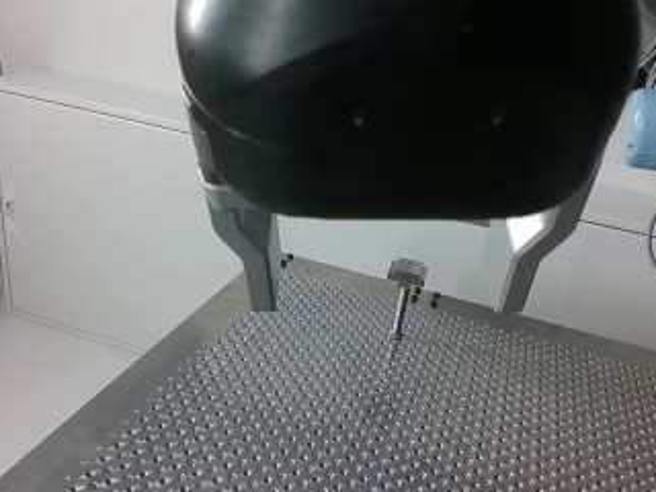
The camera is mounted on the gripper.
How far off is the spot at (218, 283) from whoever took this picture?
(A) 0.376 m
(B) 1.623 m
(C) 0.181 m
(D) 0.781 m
B
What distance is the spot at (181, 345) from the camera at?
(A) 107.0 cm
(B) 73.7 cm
B
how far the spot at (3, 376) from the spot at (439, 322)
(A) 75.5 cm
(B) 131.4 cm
B
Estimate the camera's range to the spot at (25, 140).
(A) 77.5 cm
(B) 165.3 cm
B
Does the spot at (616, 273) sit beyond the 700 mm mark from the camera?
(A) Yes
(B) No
A
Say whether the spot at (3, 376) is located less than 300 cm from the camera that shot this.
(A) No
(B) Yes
B
